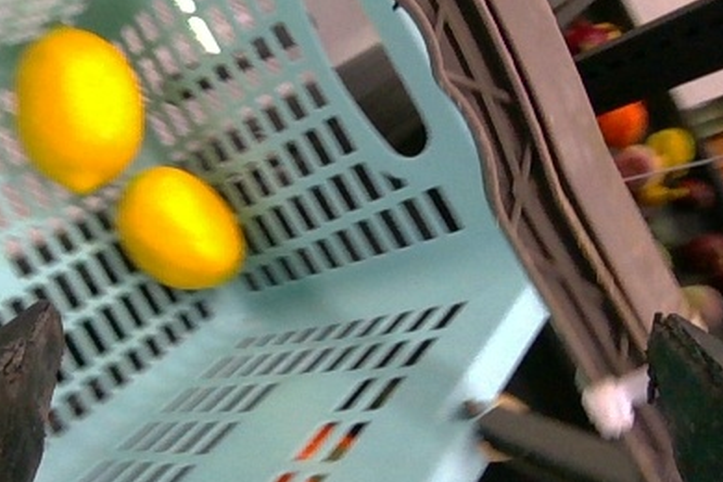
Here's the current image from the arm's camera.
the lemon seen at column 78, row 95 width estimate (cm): 6
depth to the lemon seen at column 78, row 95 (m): 0.37
